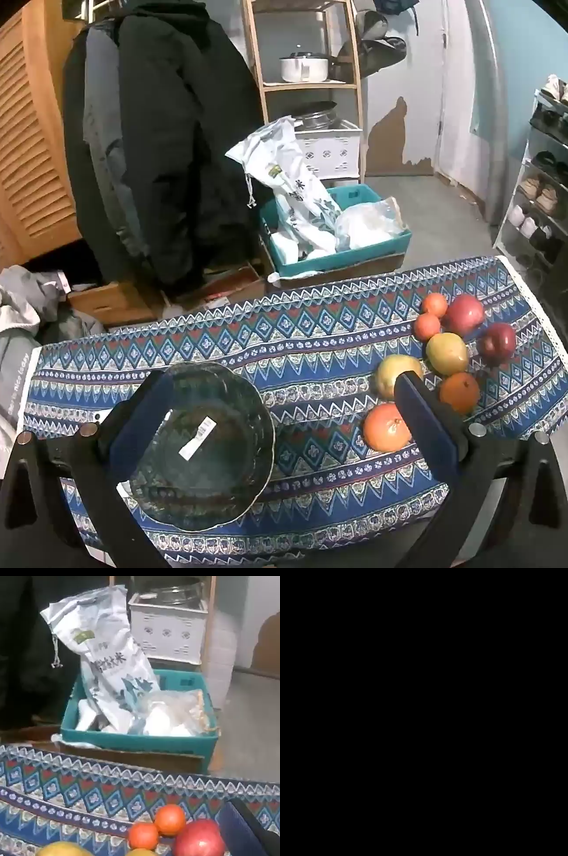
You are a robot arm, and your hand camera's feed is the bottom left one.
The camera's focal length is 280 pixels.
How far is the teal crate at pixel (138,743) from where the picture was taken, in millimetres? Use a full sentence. In camera coordinates, the teal crate at pixel (138,743) has a depth of 603mm.
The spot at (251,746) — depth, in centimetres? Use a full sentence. From the viewpoint of this photo, the spot at (251,746) is 113.4cm away.
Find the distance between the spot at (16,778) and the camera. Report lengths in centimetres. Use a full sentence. The spot at (16,778) lies at roughly 44.1cm from the camera.
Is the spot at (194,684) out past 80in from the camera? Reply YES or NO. NO.
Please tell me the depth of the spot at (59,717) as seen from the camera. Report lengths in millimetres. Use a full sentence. The spot at (59,717) sits 983mm from the camera.
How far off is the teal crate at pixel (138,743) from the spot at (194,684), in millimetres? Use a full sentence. From the spot at (194,684) to the teal crate at pixel (138,743) it is 296mm.
